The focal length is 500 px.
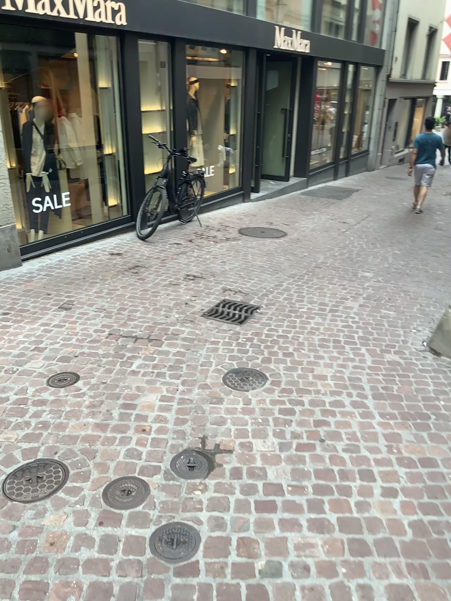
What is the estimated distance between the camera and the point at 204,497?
2219 mm

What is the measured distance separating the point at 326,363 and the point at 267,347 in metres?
0.47

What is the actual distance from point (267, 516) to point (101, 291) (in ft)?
10.2

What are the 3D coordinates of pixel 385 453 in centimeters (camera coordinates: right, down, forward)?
(81, 80, 250)

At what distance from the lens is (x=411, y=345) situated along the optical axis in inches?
146

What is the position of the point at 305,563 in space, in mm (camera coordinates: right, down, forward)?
(305, 1018, 1886)

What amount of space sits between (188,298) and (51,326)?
4.12ft

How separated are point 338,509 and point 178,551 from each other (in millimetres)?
703

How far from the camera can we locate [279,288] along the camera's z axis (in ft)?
16.2

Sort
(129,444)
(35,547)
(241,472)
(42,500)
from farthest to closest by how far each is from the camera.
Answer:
(129,444) > (241,472) > (42,500) > (35,547)

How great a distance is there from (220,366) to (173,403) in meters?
0.56

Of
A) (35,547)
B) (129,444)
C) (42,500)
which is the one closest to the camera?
(35,547)

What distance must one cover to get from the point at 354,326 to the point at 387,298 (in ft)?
2.59

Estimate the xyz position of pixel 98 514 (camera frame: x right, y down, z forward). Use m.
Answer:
(-0.53, 0.93, 2.12)

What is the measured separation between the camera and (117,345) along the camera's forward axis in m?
3.66

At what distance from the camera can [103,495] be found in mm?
2219

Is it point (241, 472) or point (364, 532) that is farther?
point (241, 472)

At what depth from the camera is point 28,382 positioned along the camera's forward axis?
3.12m

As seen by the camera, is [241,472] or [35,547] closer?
[35,547]

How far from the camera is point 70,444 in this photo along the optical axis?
2.55 meters

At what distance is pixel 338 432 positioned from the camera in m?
2.67

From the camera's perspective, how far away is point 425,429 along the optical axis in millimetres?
2689
